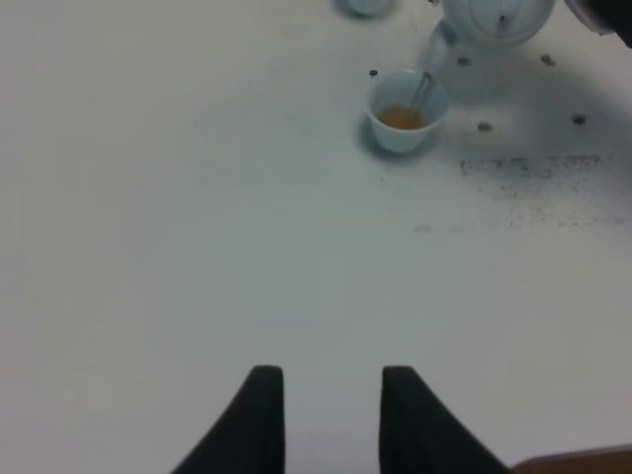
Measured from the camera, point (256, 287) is 37 cm away.
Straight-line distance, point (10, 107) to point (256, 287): 24 cm.
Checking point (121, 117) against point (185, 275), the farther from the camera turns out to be point (121, 117).
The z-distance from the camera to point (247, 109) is 45 cm.
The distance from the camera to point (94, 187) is 41 cm.
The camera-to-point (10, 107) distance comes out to 44 cm.
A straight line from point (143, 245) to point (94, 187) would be 6 cm long.
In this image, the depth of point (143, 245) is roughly 39 cm.
